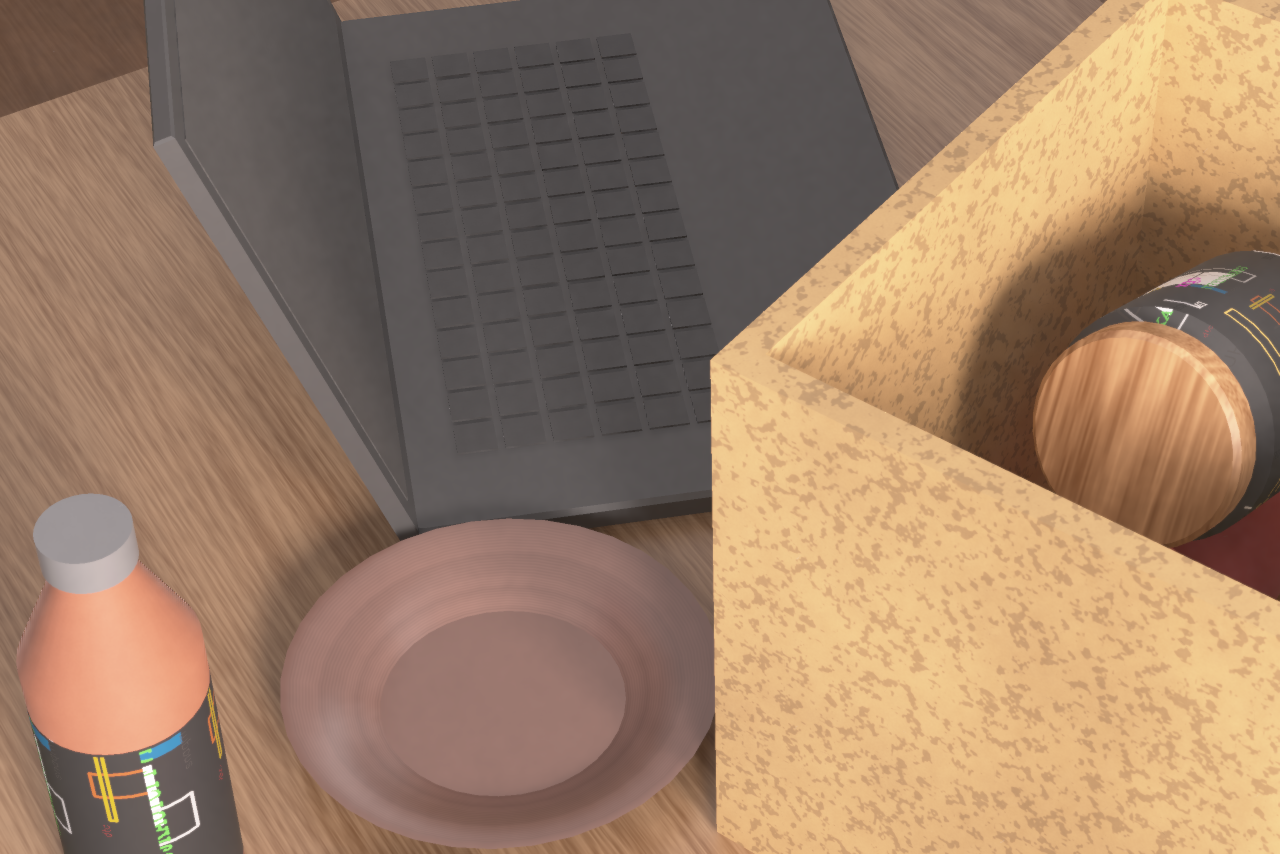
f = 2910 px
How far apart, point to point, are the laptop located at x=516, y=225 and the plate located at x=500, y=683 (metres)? The distance of the laptop located at x=516, y=225 from the plate located at x=500, y=683 is about 0.252 meters.
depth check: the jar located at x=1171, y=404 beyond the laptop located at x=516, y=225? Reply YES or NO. NO
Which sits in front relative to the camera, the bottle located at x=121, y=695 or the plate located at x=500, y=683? Comparing the bottle located at x=121, y=695 and the plate located at x=500, y=683, the smaller distance from the camera belongs to the bottle.
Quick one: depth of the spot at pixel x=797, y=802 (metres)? The z-distance from the camera to the spot at pixel x=797, y=802 is 0.967 meters.
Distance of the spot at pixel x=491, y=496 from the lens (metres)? The depth of the spot at pixel x=491, y=496 is 1.117 meters.
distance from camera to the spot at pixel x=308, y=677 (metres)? The spot at pixel x=308, y=677 is at a depth of 1.046 meters.
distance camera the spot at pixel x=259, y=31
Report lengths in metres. The spot at pixel x=259, y=31 has a depth from the camera of 1.157 meters.
